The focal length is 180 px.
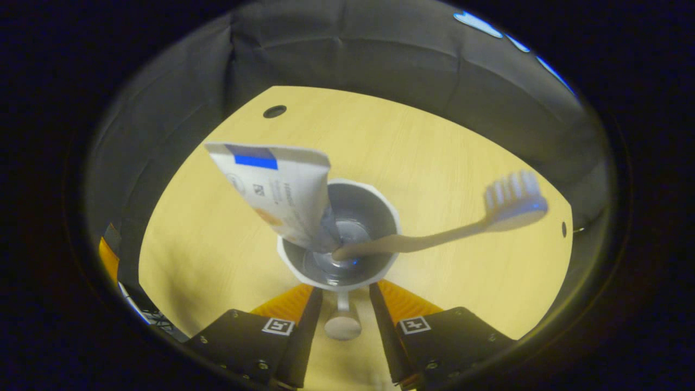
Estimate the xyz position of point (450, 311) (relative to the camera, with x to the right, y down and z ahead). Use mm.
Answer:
(58, 72, 66)

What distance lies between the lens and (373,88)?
0.394 metres

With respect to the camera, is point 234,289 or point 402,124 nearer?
point 234,289

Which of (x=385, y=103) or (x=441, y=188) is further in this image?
(x=385, y=103)

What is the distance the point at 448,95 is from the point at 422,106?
0.087 meters

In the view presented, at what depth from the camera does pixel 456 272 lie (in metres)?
0.192

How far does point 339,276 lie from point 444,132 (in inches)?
14.51

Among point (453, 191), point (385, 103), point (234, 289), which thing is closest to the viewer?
point (234, 289)

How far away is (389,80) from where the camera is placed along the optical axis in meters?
0.350

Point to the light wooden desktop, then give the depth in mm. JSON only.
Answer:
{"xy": [423, 146], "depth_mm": 288}

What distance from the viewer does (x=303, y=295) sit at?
106 millimetres

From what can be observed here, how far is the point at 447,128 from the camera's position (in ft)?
1.054

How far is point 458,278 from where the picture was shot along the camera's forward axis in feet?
0.615

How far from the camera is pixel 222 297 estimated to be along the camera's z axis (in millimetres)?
168

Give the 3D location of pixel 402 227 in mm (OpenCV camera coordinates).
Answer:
(70, 40, 216)

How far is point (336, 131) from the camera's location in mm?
293

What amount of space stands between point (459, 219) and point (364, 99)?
35.5cm

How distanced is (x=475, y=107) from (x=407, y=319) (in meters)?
0.485
